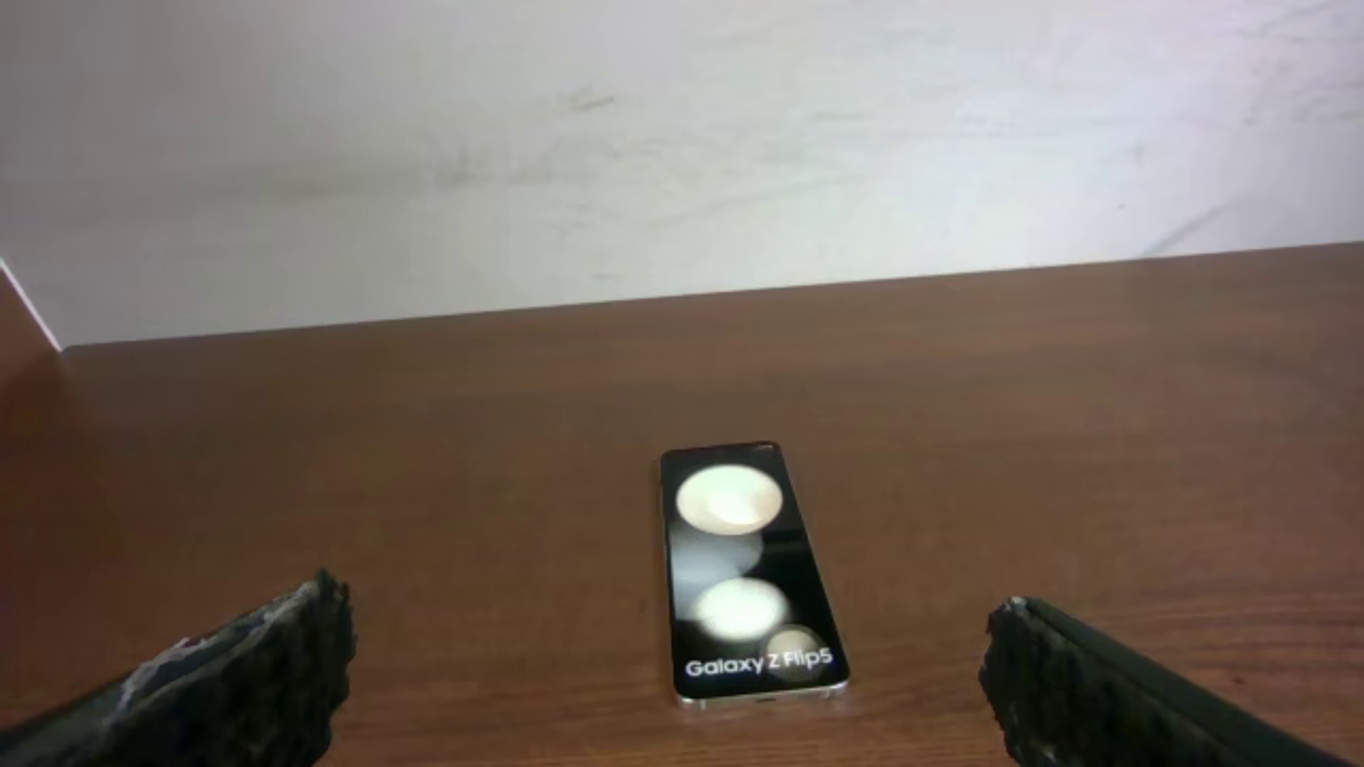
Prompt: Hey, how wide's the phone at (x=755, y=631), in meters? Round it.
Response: 0.07m.

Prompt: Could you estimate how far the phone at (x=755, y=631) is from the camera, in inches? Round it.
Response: 12in.

